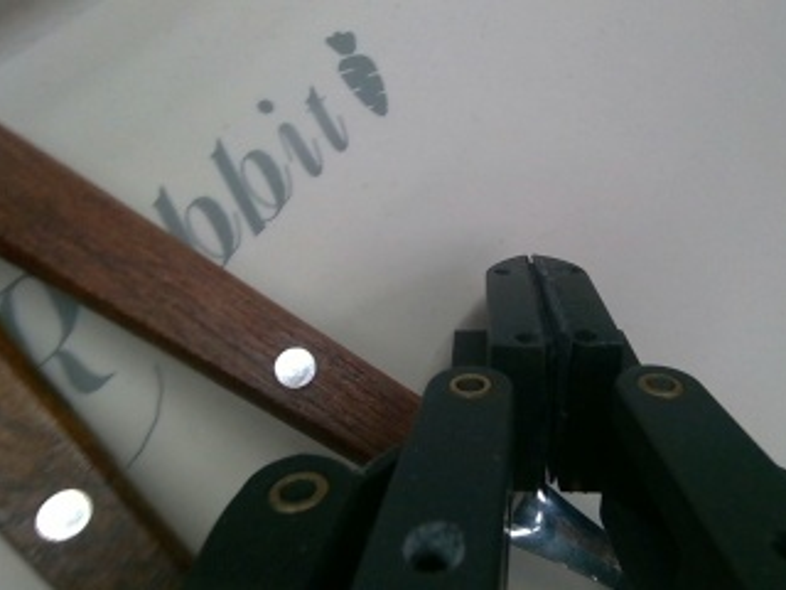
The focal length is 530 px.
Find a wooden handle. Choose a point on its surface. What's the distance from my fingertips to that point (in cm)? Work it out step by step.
Where the fingertips would meet: pixel (524, 325), depth: about 11.2 cm
Wooden handle: pixel (33, 212), depth: about 8.0 cm
Ahead = object depth - fingertip depth = 8.0 - 11.2 = -3.2 cm
Right of the fingertips: about -7.8 cm
Down from the fingertips: about -1.9 cm
Distance = sqrt(ahead^2 + right^2 + down^2) = sqrt((-3.2)^2 + (-7.8)^2 + (-1.9)^2) = 8.6 cm
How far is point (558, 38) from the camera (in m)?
0.136
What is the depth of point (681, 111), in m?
0.146
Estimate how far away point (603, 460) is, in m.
0.081
